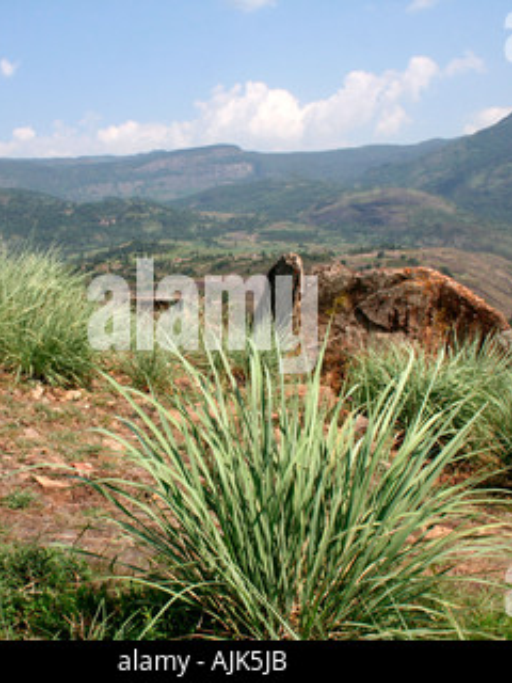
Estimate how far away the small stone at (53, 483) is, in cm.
325.5
